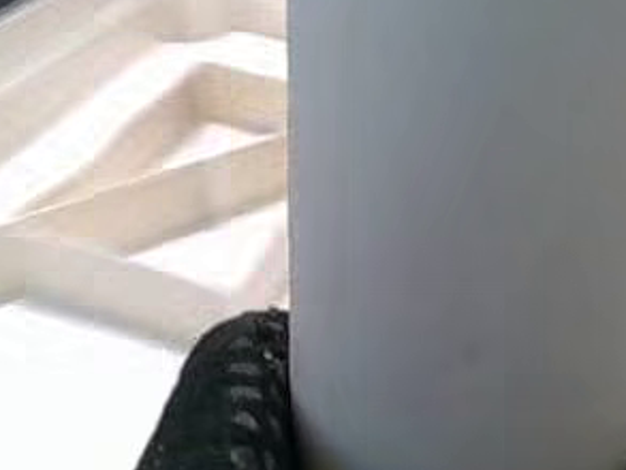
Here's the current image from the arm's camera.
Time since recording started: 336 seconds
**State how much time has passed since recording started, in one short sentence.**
336 seconds have passed since recording started.

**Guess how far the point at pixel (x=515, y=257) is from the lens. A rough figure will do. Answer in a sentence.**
The distance between the camera and the point at pixel (x=515, y=257) comes out to 2 in.

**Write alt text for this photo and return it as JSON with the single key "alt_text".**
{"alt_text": "Close-up of a smooth grey surface filling the right side, with a dark ridged object at the bottom and a pale beam-like structure against bright light on the left."}

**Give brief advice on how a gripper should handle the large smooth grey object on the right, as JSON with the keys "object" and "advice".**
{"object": "large smooth grey object", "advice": "Approach slowly and use gentle, even contact, since the smooth surface may be slippery."}

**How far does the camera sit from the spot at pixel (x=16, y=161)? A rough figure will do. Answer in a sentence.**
Seen from the camera, the spot at pixel (x=16, y=161) lies at a depth of 15 in.

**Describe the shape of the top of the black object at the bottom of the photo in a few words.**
Rounded, with a ridged surface

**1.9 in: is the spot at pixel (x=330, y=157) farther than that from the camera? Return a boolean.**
true

